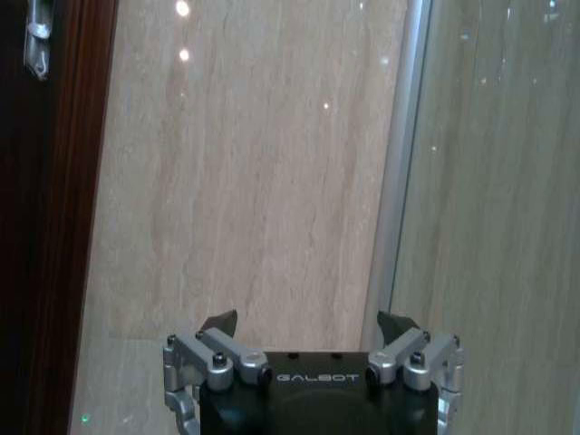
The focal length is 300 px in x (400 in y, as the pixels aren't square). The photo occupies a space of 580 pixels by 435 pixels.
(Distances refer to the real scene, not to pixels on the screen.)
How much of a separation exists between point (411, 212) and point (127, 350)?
0.560 meters

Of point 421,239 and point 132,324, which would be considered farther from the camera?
point 421,239

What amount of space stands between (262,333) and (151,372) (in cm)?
19.3

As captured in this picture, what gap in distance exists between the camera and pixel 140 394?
0.481m

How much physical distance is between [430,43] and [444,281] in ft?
1.266

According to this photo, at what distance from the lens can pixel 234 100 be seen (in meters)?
0.504

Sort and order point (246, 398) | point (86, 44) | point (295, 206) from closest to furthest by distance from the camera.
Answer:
1. point (246, 398)
2. point (86, 44)
3. point (295, 206)

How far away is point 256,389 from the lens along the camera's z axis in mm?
118

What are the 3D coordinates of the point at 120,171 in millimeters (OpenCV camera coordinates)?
(-267, -56, 451)

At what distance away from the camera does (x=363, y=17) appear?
0.583 m

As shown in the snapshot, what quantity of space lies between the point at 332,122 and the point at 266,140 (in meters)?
0.136

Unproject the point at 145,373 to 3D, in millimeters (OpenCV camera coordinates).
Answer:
(-245, 192, 482)

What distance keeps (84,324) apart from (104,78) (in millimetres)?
280

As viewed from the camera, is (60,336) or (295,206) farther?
(295,206)

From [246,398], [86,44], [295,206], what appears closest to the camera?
[246,398]

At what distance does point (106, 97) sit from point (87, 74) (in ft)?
0.101

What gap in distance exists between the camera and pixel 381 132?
618mm

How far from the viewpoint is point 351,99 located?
1.922 ft

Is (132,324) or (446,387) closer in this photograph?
(446,387)

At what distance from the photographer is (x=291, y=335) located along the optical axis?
0.573m

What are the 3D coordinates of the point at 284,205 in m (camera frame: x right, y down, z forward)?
(-0.016, -0.022, 0.550)

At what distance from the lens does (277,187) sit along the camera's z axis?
21.38 inches

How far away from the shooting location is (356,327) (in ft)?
2.061
